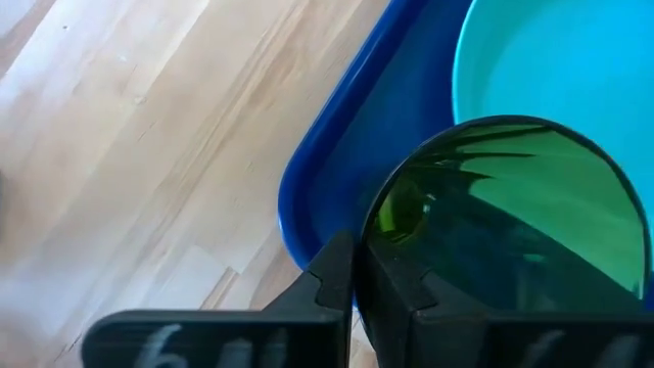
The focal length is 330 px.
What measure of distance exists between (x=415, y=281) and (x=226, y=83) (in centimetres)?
22.5

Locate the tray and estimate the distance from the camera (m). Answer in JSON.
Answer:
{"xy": [332, 169], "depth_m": 0.256}

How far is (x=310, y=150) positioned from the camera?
0.783 feet

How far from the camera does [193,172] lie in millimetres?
251

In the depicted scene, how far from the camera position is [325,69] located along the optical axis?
25.2 centimetres

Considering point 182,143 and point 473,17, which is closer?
point 473,17

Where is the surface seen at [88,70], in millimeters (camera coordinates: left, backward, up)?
(178, -242, 86)

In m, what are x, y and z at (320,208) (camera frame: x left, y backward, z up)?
(0.007, -0.257, -0.016)

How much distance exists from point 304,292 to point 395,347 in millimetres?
23

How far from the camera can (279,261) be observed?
258 mm

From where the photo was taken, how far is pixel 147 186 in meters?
0.250

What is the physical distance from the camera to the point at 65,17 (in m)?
0.239

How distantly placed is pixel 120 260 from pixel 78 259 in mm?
31

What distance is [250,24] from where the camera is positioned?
0.811 ft

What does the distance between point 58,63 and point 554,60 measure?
375 millimetres

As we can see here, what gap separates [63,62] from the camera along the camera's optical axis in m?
0.241

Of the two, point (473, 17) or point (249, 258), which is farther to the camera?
point (249, 258)

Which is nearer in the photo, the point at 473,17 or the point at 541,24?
the point at 473,17
